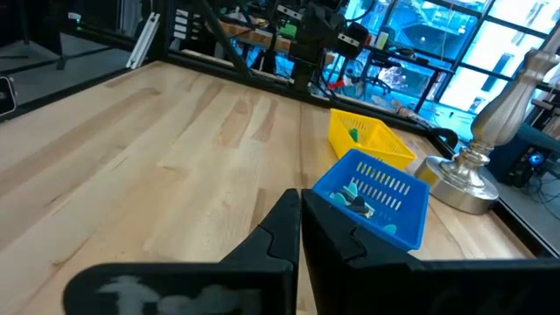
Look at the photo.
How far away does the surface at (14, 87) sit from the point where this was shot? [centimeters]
37.2

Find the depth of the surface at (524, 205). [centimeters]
280.4

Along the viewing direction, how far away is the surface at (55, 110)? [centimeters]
39.0

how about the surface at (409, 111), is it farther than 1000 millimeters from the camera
No

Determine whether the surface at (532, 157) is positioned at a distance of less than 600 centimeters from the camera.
Yes

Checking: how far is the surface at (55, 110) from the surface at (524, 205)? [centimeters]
370.7

